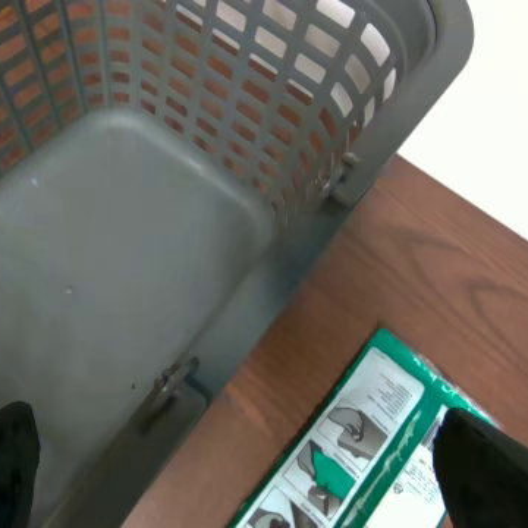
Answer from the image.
(1) Tell me the sideways offset of the green packet relative to the end effector. Tell me briefly.
Solution: 0.092 m right, approximately.
(2) fingertips—the grey basket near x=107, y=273 distance? Tell me briefly.
Solution: Around 0.366 m to the grey basket.
(3) up or down in the cam view to aim at the green packet
Answer in a sentence.
Solution: Move down in the image.
